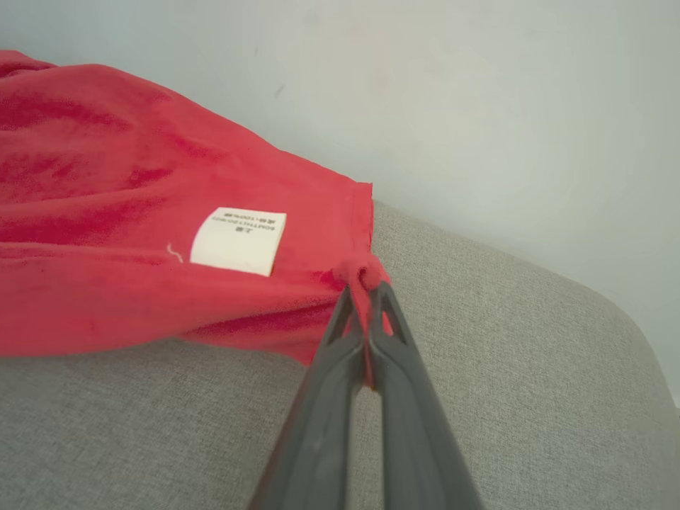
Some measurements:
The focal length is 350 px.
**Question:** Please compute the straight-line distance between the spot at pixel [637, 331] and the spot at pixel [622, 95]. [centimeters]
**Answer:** Straight line: 24.7 cm.

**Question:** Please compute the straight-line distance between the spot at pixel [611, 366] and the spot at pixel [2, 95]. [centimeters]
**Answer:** Straight line: 49.0 cm.

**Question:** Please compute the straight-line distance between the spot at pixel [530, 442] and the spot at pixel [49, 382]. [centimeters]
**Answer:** Straight line: 26.6 cm.

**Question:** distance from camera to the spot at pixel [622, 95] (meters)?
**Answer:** Roughly 0.329 m from the viewpoint.

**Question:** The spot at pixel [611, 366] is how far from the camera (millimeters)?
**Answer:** About 271 mm.

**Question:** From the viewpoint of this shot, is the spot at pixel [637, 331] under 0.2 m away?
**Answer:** no

